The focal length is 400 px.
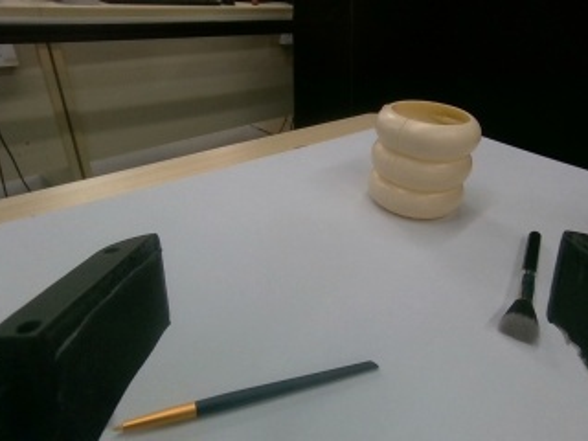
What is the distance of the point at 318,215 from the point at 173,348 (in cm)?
19.4

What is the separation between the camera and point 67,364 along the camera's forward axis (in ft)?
0.20

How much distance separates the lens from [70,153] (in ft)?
4.64

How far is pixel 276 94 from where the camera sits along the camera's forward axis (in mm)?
1858

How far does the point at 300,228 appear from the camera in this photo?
377 mm

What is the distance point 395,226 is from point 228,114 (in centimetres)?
148.7

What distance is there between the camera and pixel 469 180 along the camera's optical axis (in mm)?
481

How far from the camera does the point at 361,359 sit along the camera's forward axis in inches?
9.88

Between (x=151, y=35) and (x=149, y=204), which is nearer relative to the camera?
(x=149, y=204)

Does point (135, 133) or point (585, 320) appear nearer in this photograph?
point (585, 320)

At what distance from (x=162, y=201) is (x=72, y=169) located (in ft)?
4.04

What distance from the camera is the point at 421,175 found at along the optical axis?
0.37 metres

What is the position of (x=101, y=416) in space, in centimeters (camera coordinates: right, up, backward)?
(-3.3, -3.4, -7.0)

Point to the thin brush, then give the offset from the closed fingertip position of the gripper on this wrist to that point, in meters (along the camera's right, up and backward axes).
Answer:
(250,394), offset (-0.040, -0.090, -0.112)

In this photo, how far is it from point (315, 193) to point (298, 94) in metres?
1.13

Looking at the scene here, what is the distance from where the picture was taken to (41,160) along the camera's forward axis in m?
1.37

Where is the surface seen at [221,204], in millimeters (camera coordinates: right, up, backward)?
(-73, 16, -409)

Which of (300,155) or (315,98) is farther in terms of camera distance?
(315,98)
